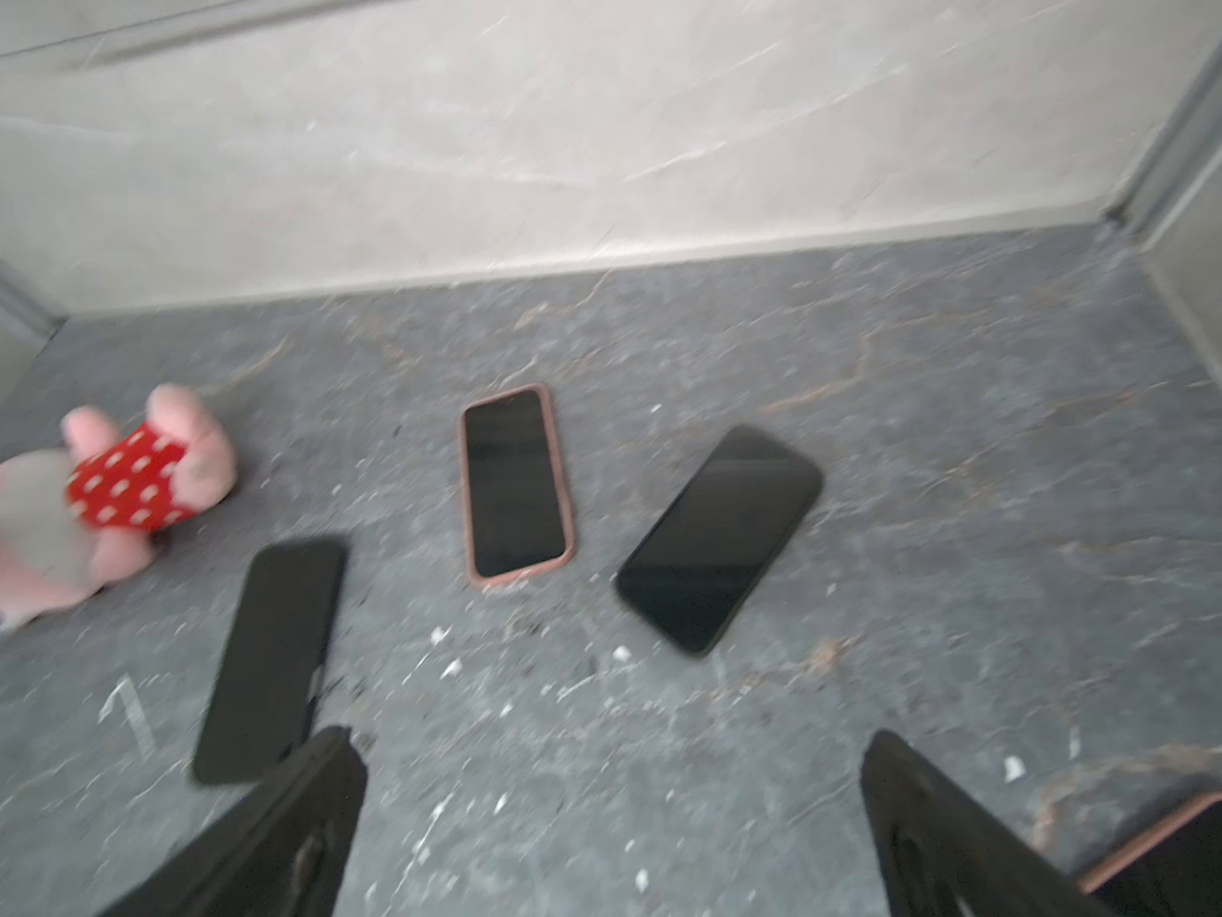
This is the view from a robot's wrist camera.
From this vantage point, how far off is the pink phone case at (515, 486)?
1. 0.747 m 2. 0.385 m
2.

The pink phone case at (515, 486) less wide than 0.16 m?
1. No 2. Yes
2.

